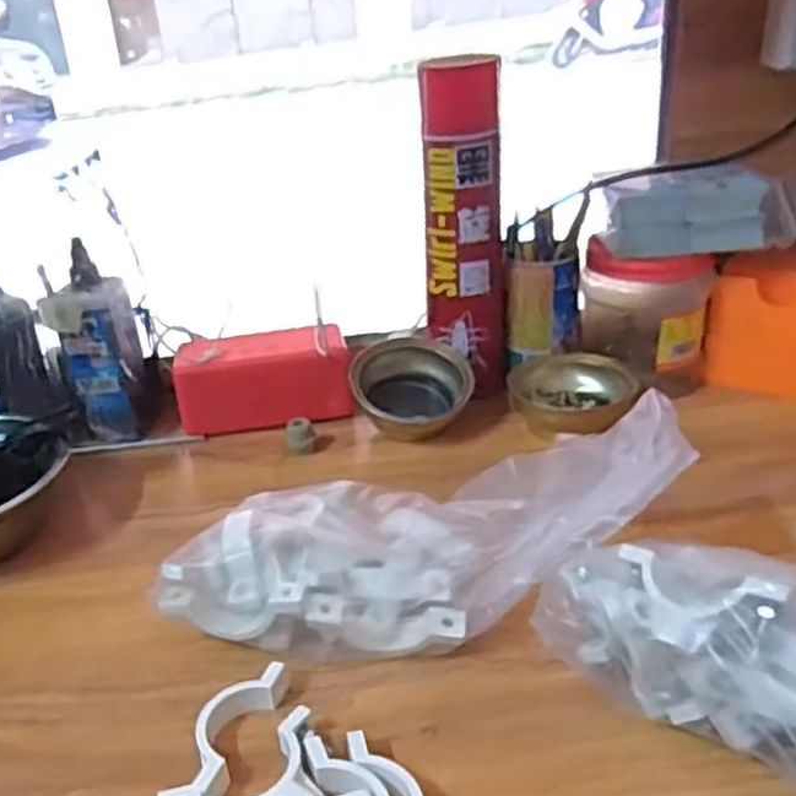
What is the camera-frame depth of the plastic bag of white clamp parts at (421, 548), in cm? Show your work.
Edge pixels: (153, 598), (696, 457)
True span parallel to the image plane ≈ 33.5 cm
Apparent span = √((696 - 153)² + (598 - 457)²) = 561 px
Focal length ≈ 850 px
Distance from the camera = focal length × true span / apparent span = 850 × 33.5 / 561 = 50.8 cm
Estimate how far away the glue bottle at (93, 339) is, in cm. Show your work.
Edge pixels: (71, 238), (142, 435)
True span parallel to the image plane ≈ 18.2 cm
Apparent span = √((142 - 71)² + (435 - 238)²) = 209 px
Distance from the camera = focal length × true span / apparent span = 850 × 18.2 / 209 = 74.0 cm
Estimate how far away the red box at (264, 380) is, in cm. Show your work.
Edge pixels: (173, 388), (350, 365)
True span parallel to the image plane ≈ 15.7 cm
Apparent span = √((350 - 173)² + (388 - 365)²) = 178 px
Distance from the camera = focal length × true span / apparent span = 850 × 15.7 / 178 = 75.0 cm
